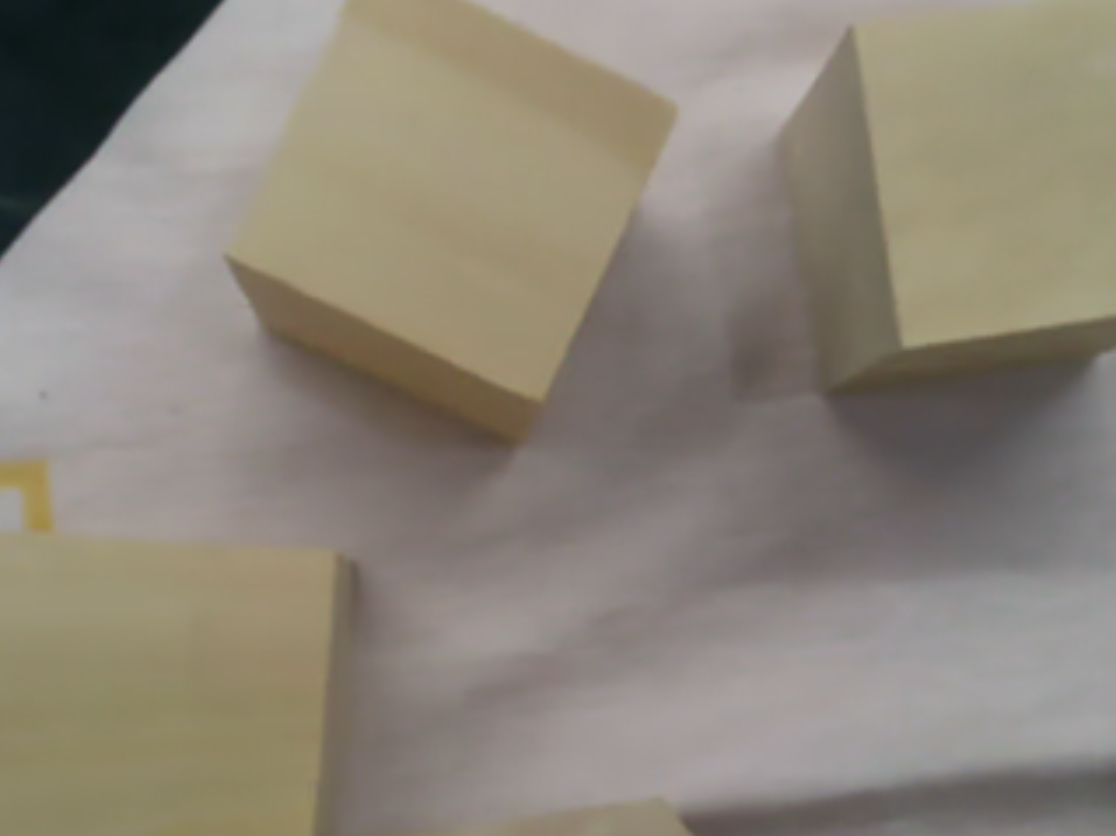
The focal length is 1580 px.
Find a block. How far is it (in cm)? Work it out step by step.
Location: (470, 148)
Endpoints: (289, 126), (599, 274)
Span in the image = sqrt((599 - 289)**2 + (274 - 126)**2) = 344 px
True span ~ 5.8 cm
Distance from the camera = focal length * true span / span in the image = 1580 * 5.8 / 344 = 26.6 cm
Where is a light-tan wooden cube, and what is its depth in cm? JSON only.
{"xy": [152, 652], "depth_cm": 26.2}
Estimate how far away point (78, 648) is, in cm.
26.1
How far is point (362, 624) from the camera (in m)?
0.322
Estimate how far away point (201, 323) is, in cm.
32.3
